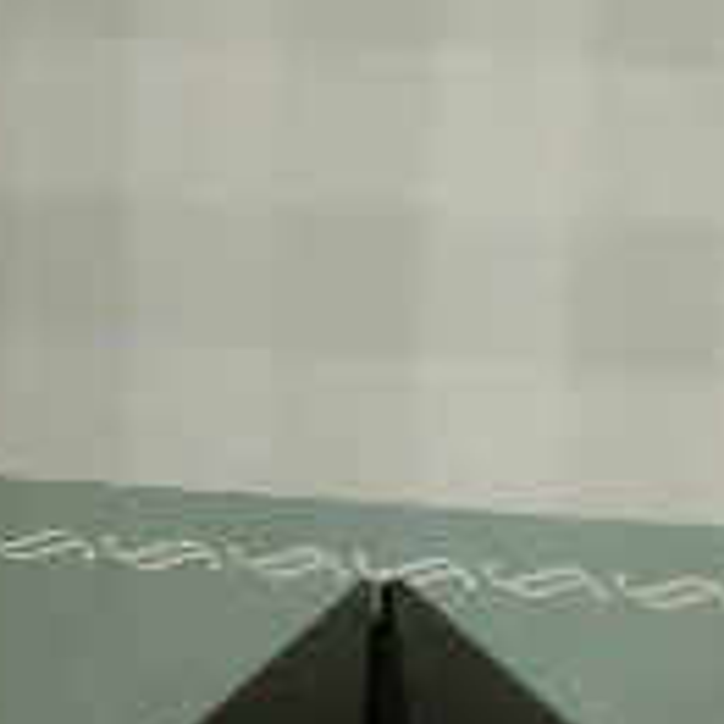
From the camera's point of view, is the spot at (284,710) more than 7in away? No.
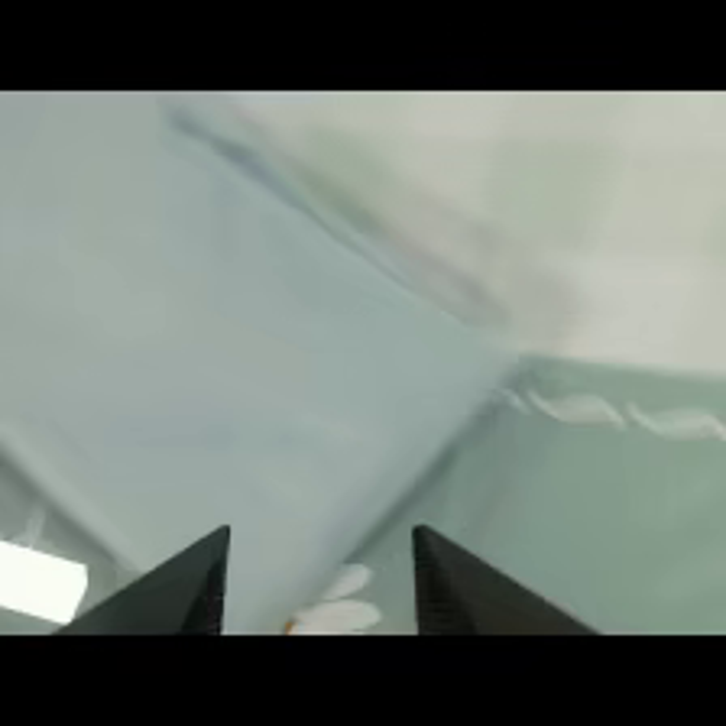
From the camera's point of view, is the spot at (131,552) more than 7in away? Yes.
